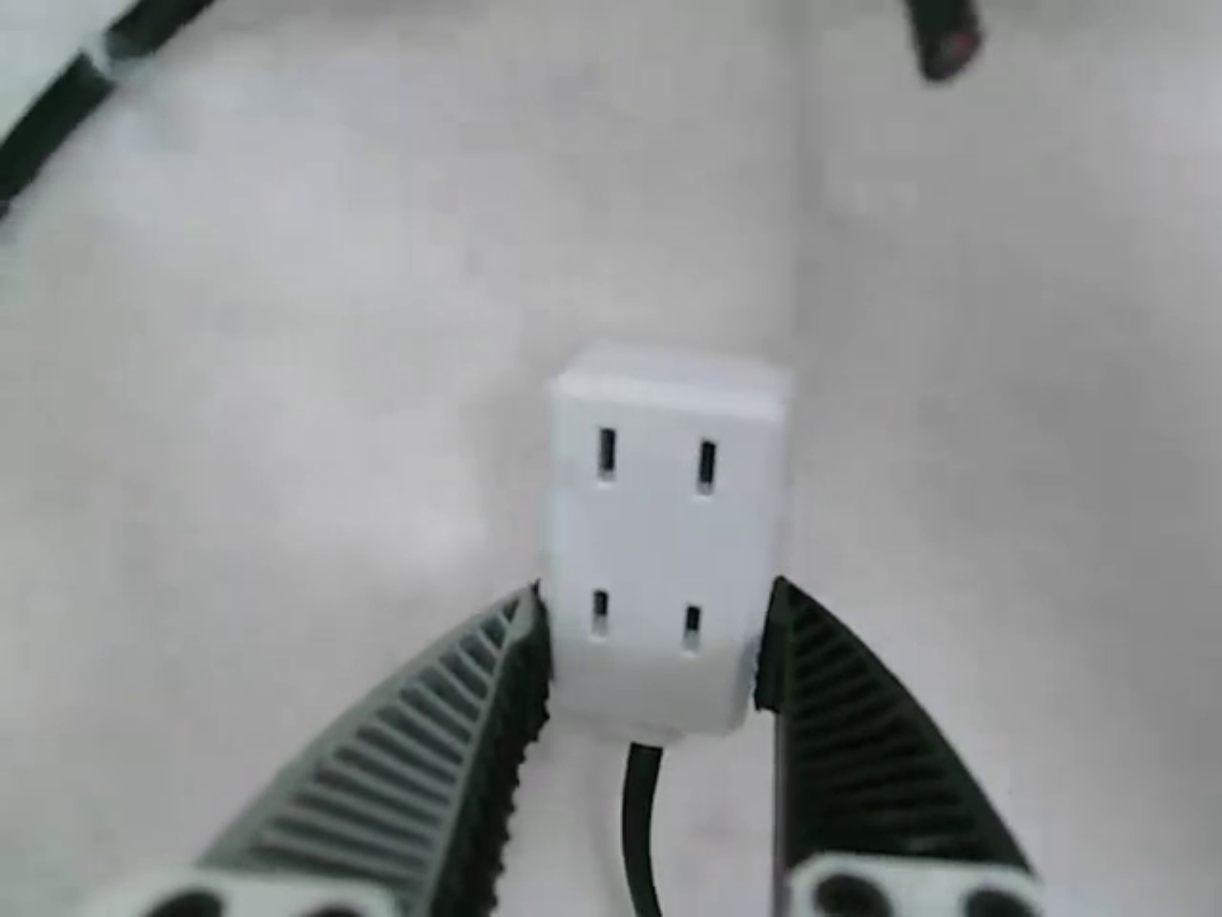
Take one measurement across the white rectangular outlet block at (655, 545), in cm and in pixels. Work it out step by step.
Real size ≈ 2.9 cm
Edges: (545, 537), (779, 555)
Apparent size = sqrt((779 - 545)^2 + (555 - 537)^2) = 235 px
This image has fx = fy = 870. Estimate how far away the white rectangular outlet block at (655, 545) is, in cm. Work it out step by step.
Distance from the camera = focal length * real size / apparent size = 870 * 2.9 / 235 = 10.7 cm
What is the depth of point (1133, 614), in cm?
12.1
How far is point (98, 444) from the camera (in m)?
0.12
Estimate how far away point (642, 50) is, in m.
0.10
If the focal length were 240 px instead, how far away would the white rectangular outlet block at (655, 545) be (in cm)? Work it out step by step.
Distance from the camera = focal length * real size / apparent size = 240 * 2.9 / 235 = 3.0 cm
